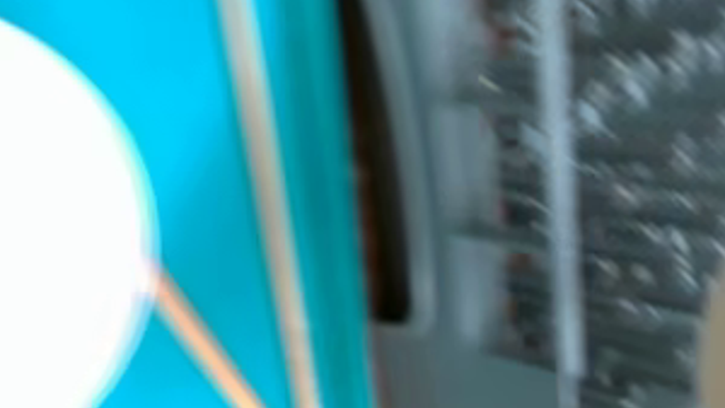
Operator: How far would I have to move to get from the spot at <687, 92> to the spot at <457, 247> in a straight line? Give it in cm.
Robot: 24.7 cm
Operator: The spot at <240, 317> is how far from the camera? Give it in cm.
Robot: 30.4 cm
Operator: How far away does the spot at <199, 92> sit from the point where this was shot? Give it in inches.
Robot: 11.0 in
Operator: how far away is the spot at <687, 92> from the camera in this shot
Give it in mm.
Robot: 473 mm
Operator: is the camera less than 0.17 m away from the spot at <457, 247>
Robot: No
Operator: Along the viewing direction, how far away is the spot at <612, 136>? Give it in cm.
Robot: 43.5 cm
